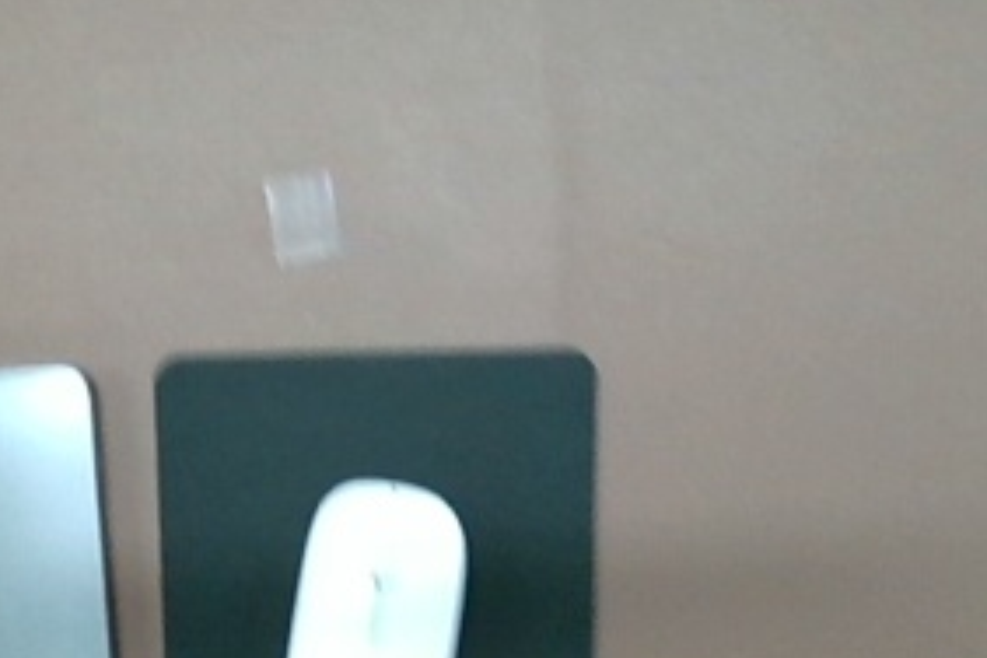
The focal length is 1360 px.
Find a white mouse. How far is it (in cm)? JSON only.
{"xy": [383, 551], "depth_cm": 50.3}
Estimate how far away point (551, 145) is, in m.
0.483
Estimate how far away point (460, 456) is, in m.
0.501
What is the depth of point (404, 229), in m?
0.491
